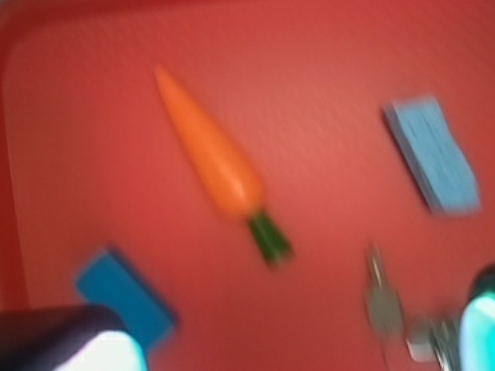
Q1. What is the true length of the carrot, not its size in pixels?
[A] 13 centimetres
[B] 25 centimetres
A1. A

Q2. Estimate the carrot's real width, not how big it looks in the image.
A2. 3 centimetres

